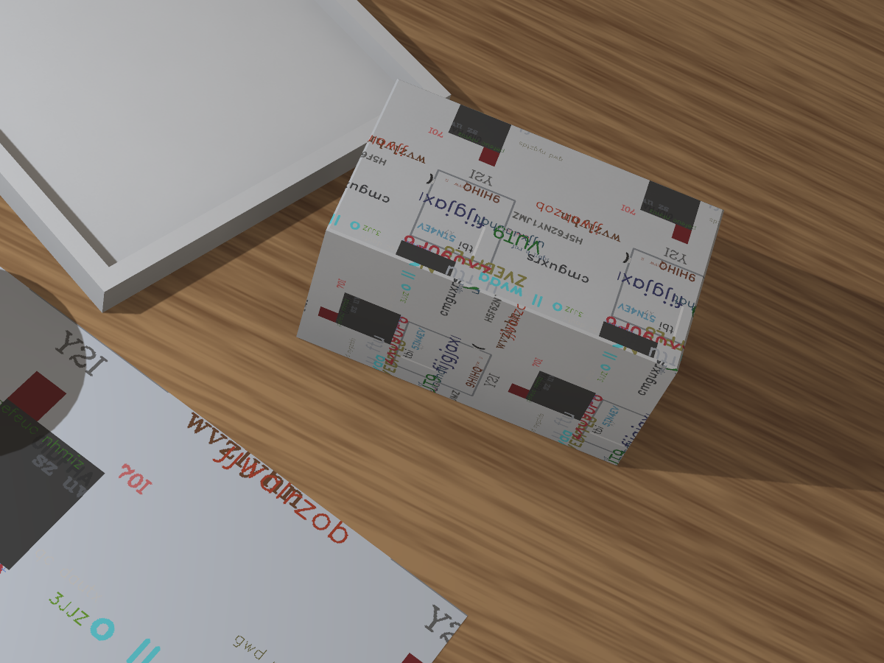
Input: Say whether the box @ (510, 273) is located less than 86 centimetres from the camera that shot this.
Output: Yep
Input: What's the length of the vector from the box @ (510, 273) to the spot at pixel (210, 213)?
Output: 12.4 centimetres
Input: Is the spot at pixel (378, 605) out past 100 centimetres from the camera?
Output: Nope
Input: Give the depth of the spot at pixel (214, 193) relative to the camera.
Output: 64.1 centimetres
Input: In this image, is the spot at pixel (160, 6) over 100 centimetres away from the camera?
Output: Nope
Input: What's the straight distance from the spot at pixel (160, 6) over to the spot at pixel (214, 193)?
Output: 9.5 centimetres
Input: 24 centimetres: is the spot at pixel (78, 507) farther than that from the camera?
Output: Yep
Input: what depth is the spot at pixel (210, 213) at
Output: 62.3 centimetres
